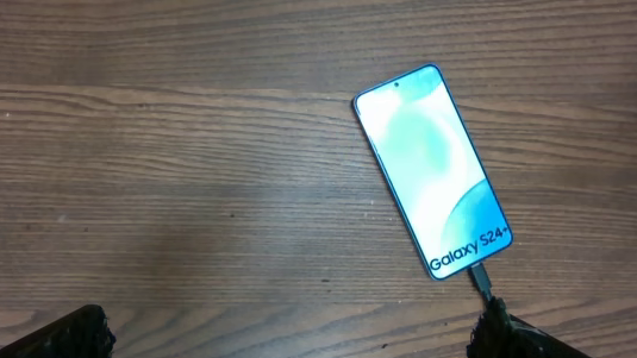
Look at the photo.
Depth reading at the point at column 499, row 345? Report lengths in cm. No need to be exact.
9
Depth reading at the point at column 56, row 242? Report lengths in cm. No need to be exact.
26
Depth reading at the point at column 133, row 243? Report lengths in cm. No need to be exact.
27
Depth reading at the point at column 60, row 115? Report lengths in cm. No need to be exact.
27
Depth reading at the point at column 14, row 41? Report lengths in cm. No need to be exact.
27
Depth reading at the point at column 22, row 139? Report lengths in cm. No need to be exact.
26
